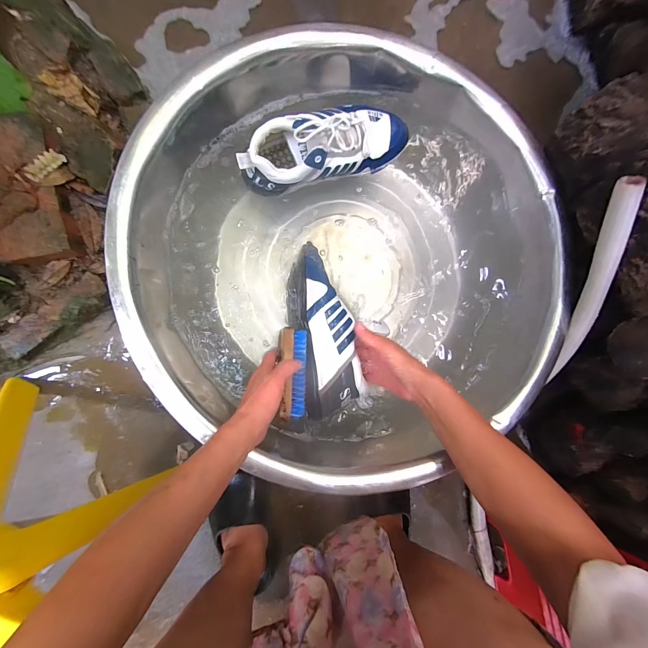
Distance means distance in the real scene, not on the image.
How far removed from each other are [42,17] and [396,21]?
63.6cm

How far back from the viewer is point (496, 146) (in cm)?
46.1

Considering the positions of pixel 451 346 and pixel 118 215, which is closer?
pixel 118 215

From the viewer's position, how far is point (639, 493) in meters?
0.466

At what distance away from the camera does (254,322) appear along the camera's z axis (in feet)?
1.582

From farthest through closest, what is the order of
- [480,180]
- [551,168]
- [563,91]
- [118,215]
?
1. [563,91]
2. [480,180]
3. [551,168]
4. [118,215]

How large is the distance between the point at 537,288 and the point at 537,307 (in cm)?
3.1

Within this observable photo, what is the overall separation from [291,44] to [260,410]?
19.82 inches

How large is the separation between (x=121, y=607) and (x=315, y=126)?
525 millimetres

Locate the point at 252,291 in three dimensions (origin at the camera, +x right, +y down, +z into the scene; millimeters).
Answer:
(-126, -58, 504)

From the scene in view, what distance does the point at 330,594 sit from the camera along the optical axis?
33.3 cm

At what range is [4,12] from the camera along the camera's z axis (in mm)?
459

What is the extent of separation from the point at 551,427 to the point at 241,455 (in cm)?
54.7

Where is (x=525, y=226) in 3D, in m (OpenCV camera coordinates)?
(0.332, -0.162, 0.473)

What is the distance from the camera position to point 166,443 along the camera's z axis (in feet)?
1.663

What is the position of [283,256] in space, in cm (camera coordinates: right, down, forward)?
(-7.4, -12.2, 52.2)

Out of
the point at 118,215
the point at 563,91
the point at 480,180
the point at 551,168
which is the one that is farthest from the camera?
the point at 563,91

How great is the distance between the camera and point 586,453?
0.495 m

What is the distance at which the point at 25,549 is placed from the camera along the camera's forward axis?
0.883ft

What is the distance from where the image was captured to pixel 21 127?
1.471 feet

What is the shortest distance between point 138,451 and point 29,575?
242mm

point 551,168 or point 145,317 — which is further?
point 551,168

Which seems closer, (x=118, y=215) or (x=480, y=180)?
(x=118, y=215)
